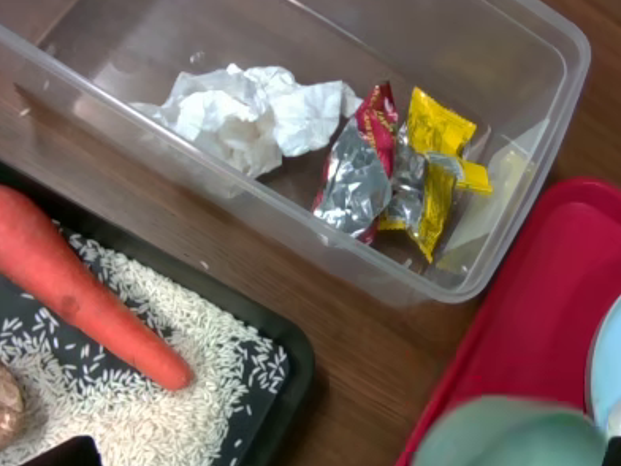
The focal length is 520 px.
Relative to the gripper, the tissue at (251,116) is on the left.
Looking at the image, the tissue is positioned relative to the carrot in this vertical direction: up.
compared to the tissue, the carrot is more to the left in this shot.
